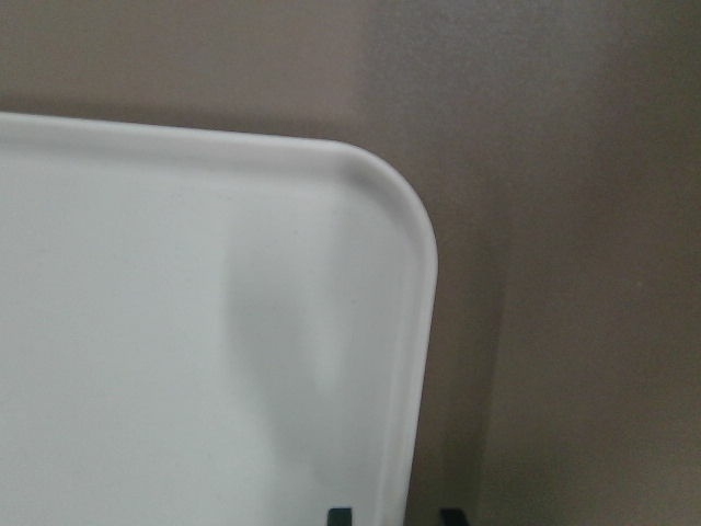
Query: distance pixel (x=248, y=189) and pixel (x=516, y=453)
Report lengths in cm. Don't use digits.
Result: Twelve centimetres.
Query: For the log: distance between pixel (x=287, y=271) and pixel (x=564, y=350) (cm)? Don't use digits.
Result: Nine centimetres.
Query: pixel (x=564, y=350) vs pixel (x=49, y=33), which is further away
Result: Pixel (x=49, y=33).
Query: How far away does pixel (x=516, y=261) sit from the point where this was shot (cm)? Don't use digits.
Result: Fifteen centimetres.
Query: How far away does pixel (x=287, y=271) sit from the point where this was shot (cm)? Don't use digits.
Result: Sixteen centimetres.
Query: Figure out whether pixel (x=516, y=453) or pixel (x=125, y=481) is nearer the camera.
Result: Pixel (x=516, y=453).
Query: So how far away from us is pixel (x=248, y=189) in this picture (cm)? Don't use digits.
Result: Sixteen centimetres.
